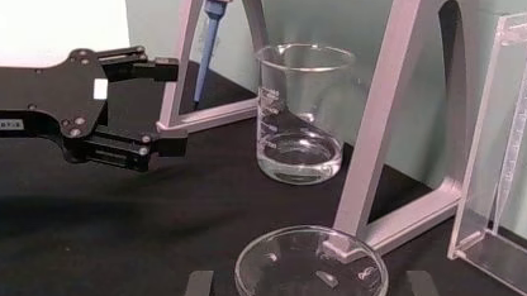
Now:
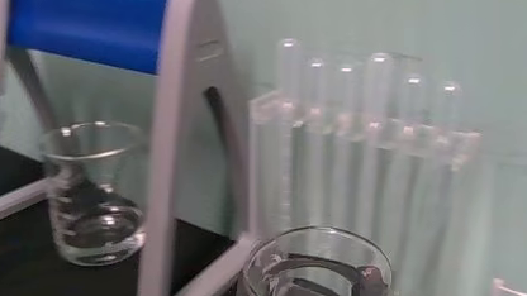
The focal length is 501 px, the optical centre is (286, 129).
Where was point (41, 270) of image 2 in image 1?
[242, 176]
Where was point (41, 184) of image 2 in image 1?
[248, 102]
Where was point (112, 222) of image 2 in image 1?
[309, 146]
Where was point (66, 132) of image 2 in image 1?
[280, 49]
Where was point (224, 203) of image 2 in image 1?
[428, 145]
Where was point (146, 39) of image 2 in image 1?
out of view
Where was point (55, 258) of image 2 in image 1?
[255, 169]
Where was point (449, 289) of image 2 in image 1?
out of view
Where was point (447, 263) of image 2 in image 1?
out of view
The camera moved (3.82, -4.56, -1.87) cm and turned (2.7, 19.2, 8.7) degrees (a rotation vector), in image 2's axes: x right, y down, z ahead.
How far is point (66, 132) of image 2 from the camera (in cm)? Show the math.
Match in image 1: (280, 49)
Lens distortion: small
Without the rotation = (280, 49) rotated by (-2.7, -19.2, -8.7) degrees = (95, 84)
Disparity in y = 84 - 132 = -48 px
Pixels from centre = 84 - 129 = -45 px
Depth = (focal length × move down - pixels from centre × move ahead) / disparity = (501 × (-4.56) - (-45) × (-1.87)) / (-48) = (-2284.56 - 84.15) / (-48) = -2368.71 / (-48) = 49.3 cm
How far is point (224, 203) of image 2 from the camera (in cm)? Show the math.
Match in image 1: (428, 145)
Lens distortion: small
Without the rotation = (428, 145) rotated by (-2.7, -19.2, -8.7) degrees = (260, 159)
Disparity in y = 159 - 203 = -44 px
Pixels from centre = 159 - 129 = 30 px
Depth = (focal length × move down - pixels from centre × move ahead) / disparity = (501 × (-4.56) - 30 × (-1.87)) / (-44) = (-2284.56 - (-56.1)) / (-44) = -2228.46 / (-44) = 50.6 cm
